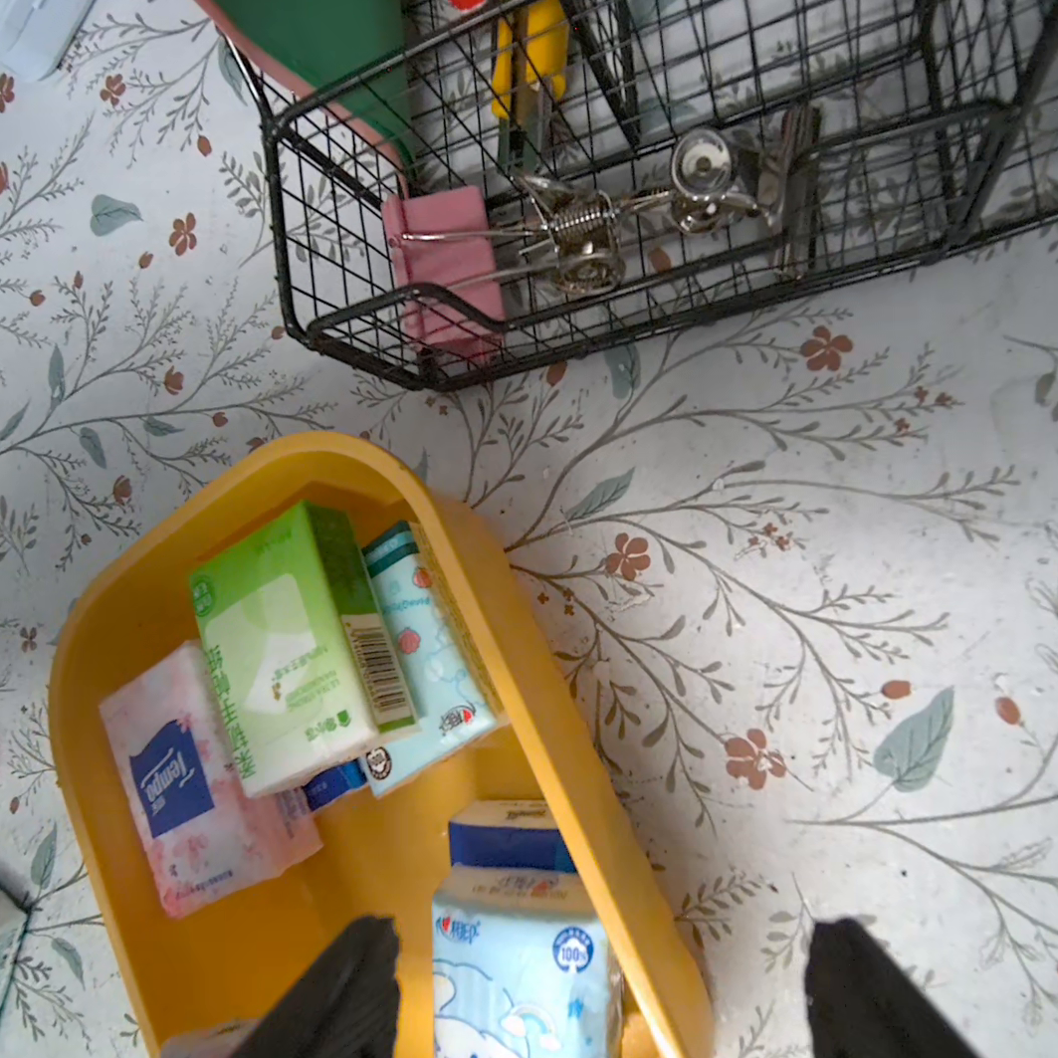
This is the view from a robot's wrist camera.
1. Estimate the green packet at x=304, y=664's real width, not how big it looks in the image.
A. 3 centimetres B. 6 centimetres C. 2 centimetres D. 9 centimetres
B
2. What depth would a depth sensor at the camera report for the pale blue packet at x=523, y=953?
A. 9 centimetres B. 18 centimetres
B
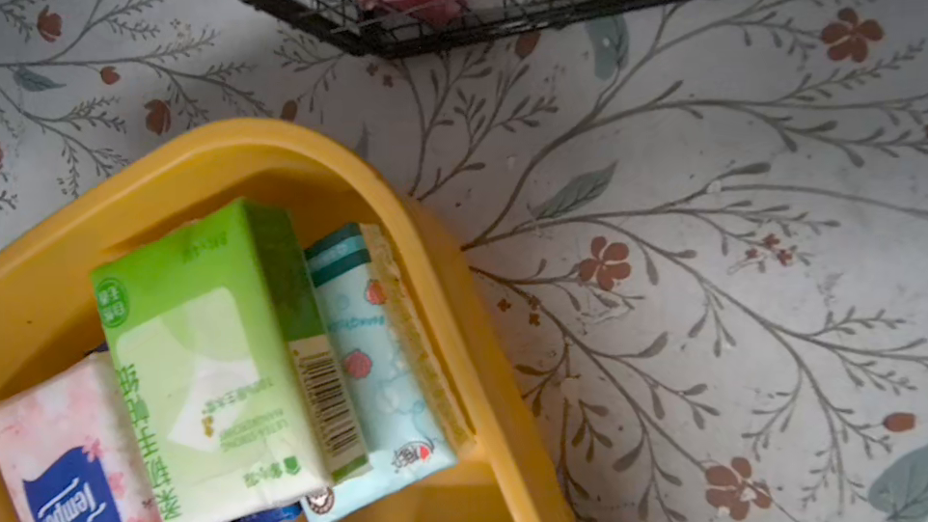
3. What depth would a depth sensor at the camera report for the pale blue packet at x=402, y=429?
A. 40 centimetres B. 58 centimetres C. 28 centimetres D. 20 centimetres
D
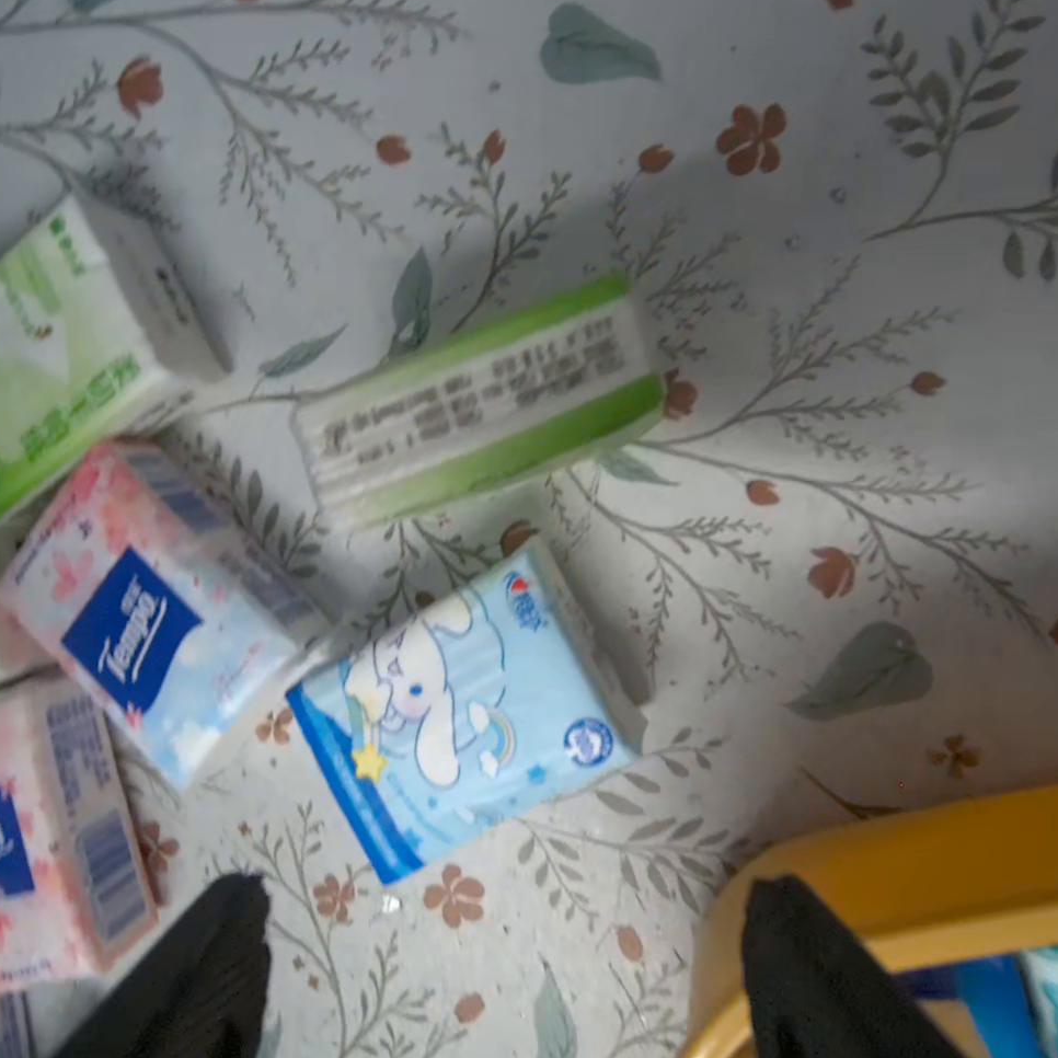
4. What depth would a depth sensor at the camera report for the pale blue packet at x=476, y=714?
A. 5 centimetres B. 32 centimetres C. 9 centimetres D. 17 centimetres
D
